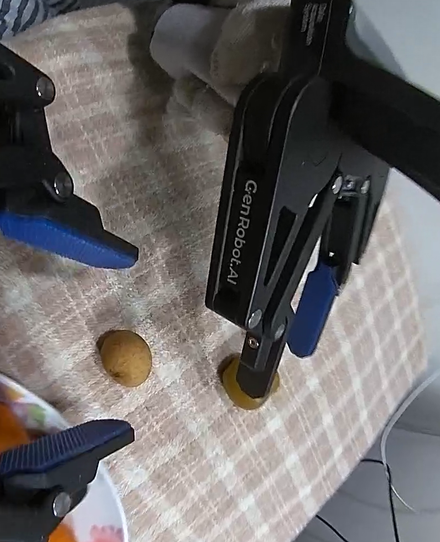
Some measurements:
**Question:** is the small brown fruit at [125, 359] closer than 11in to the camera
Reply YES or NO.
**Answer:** YES

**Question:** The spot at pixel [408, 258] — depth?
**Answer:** 14.1in

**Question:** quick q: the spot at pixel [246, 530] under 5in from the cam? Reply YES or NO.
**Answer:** NO

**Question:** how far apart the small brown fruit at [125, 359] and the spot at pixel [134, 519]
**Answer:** 4.0in

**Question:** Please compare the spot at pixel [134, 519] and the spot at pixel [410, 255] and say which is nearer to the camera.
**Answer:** The spot at pixel [134, 519]

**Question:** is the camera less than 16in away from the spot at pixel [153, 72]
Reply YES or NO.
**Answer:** YES

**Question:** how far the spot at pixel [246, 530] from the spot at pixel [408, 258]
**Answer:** 13.0in

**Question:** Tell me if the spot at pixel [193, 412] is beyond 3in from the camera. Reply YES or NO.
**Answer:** YES

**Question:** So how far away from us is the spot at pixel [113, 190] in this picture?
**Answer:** 6.9in

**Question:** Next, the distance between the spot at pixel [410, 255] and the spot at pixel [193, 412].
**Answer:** 12.5in

